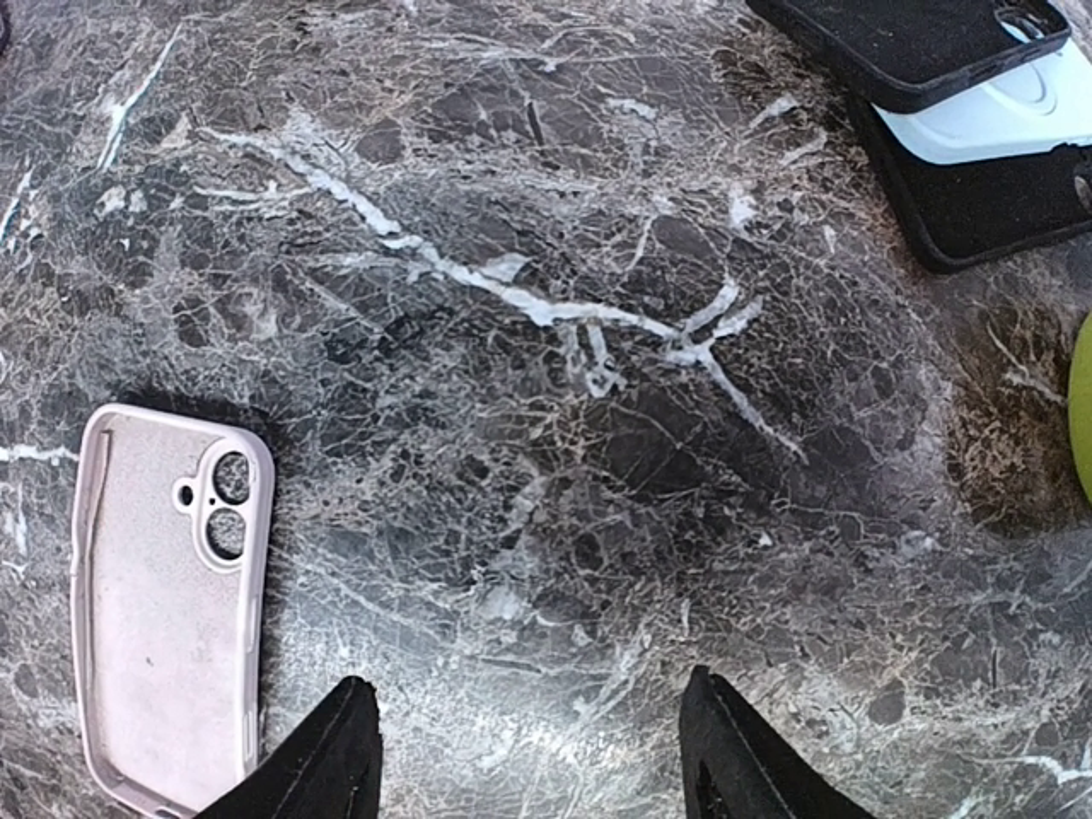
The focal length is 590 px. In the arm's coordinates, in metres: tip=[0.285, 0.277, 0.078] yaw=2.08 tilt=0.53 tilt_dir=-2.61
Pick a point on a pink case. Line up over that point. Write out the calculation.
Pink case: pixel (164, 613)
Spot straight below the gripper: (536, 612)
Gap right in the picture ~ -0.123 m
Gap up in the picture ~ -0.009 m
Picture right, in the arm's axes = (cos(yaw), sin(yaw)) = (cos(2.08), sin(2.08)) = (-0.487, 0.873)
Picture up, in the arm's axes = (-sin(yaw), cos(yaw)) = (-0.873, -0.487)
Move = gap right * picture right + gap up * picture up = -0.123 * (-0.487, 0.873) + (-0.009) * (-0.873, -0.487) = (0.068, -0.103) m
New position = tip + move = (0.285, 0.277) + (0.068, -0.103) = (0.353, 0.174) m
Distance to move = sqrt(0.068**2 + (-0.103)**2) = 0.123 m
Already lined up (within 0.02 m)? 0.123 >= 0.02, so no
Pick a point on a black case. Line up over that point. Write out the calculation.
Black case: pixel (905, 55)
Spot straight below the gripper: (536, 612)
Gap right in the picture ~ 0.120 m
Gap up in the picture ~ 0.169 m
Picture right, in the arm's axes = (cos(yaw), sin(yaw)) = (cos(2.08), sin(2.08)) = (-0.487, 0.873)
Picture up, in the arm's axes = (-sin(yaw), cos(yaw)) = (-0.873, -0.487)
Move = gap right * picture right + gap up * picture up = 0.120 * (-0.487, 0.873) + 0.169 * (-0.873, -0.487) = (-0.206, 0.022) m
New position = tip + move = (0.285, 0.277) + (-0.206, 0.022) = (0.079, 0.299) m
Distance to move = sqrt((-0.206)**2 + 0.022**2) = 0.207 m
Already lined up (within 0.02 m)? 0.207 >= 0.02, so no
